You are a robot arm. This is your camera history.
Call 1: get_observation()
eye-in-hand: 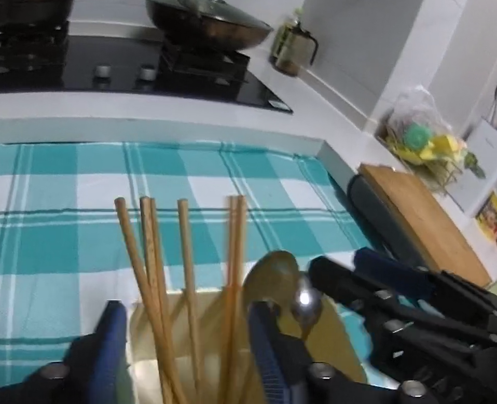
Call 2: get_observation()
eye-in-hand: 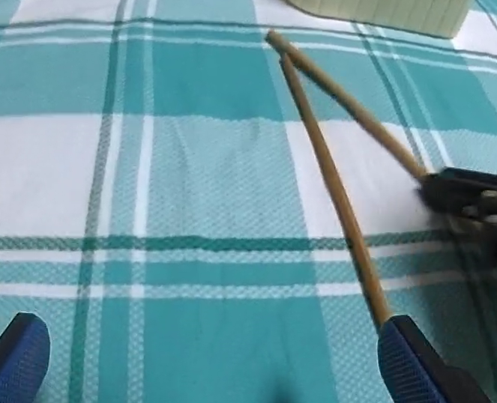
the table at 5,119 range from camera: 8.6 inches
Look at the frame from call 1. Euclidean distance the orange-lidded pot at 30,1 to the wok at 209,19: 14.3 inches
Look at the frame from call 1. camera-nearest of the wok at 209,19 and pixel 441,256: Pixel 441,256
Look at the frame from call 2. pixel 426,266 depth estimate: 8.0 inches
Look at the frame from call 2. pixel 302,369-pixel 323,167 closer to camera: Pixel 302,369
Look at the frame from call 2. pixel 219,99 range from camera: 9.9 inches
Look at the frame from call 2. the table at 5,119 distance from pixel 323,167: 6.6 inches
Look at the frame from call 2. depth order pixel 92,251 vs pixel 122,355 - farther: Pixel 92,251
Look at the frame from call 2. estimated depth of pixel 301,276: 7.6 inches
